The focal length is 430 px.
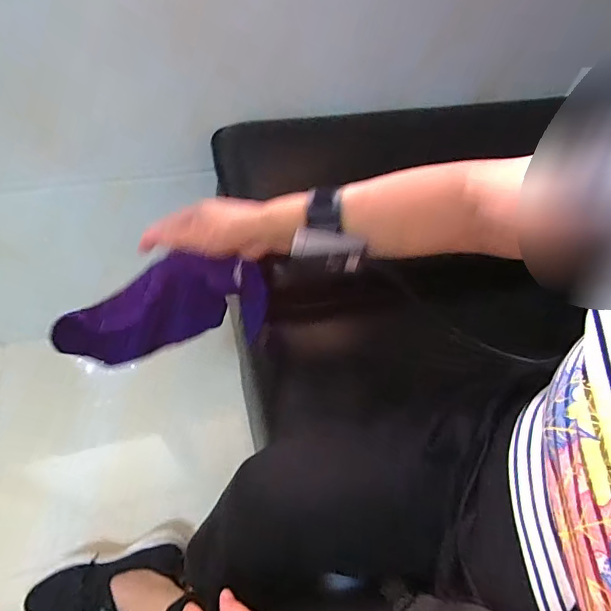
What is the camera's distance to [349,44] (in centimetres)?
70.3

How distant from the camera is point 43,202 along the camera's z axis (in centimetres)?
73.7

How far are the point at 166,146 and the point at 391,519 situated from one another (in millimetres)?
650

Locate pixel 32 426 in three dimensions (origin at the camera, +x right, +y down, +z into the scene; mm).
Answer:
(-950, 421, 1494)

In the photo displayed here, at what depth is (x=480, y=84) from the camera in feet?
2.593

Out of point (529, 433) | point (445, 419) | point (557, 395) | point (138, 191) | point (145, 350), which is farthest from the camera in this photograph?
point (138, 191)

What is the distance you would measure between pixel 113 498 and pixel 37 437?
47.3 cm

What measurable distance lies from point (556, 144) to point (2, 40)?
852 mm

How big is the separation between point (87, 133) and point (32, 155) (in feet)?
0.304

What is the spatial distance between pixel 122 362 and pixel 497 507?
1.386ft

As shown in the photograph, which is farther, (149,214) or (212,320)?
(149,214)

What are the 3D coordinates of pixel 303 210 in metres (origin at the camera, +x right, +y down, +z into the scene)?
(-0.002, -0.093, 0.418)

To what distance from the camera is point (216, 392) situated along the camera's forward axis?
159.4 centimetres

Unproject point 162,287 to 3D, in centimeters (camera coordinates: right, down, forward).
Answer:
(-15.5, -1.9, 46.4)

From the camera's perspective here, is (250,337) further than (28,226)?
No

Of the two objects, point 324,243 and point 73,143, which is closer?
point 324,243

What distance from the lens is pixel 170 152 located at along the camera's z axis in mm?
730

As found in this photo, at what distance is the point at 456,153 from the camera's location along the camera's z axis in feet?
2.368

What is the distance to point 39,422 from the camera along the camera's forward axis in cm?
150.0

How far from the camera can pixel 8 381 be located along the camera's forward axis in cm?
141.8

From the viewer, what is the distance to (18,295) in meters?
0.876

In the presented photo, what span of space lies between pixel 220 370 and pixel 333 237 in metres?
1.243

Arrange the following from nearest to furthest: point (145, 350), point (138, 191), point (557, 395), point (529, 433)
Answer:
point (557, 395) → point (529, 433) → point (145, 350) → point (138, 191)
